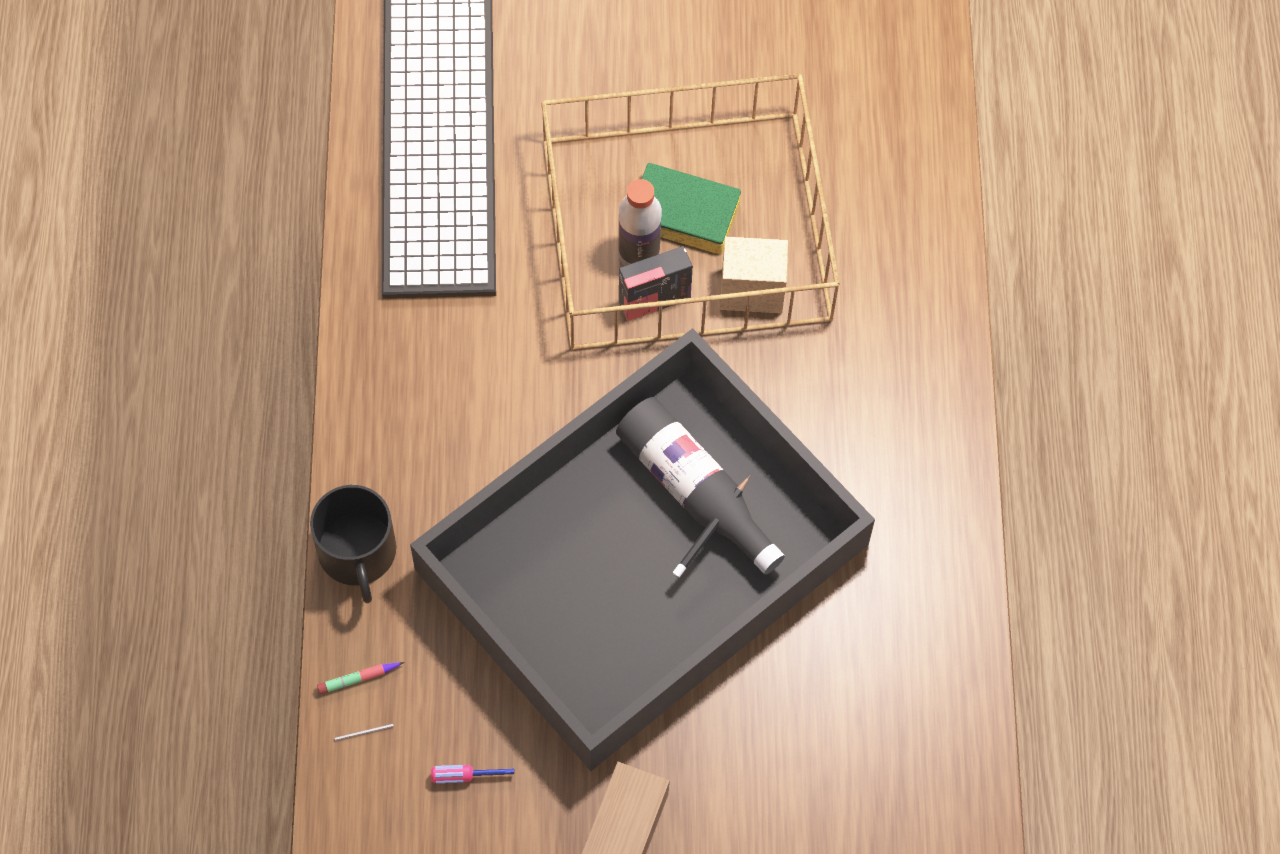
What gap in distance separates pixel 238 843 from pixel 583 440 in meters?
0.979

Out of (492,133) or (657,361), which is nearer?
(657,361)

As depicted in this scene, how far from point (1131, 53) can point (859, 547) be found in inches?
59.28

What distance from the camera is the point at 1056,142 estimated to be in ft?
13.208

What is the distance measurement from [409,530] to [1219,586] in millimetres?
1367

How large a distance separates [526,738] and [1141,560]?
1.270 metres

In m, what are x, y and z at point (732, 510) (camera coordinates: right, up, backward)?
(0.100, -0.091, -2.852)

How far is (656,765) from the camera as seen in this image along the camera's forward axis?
279.1cm

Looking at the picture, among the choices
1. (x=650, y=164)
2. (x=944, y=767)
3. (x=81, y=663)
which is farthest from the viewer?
(x=81, y=663)

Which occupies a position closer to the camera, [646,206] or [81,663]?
[646,206]

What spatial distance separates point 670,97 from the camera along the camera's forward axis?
9.980ft

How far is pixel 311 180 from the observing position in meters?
3.982

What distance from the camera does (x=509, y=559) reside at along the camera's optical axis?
9.453 feet

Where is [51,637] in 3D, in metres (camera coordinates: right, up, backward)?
(-0.823, -0.295, -3.679)

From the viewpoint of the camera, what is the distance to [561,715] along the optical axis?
8.970ft

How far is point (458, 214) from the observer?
9.974 ft

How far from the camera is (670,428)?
2884 mm
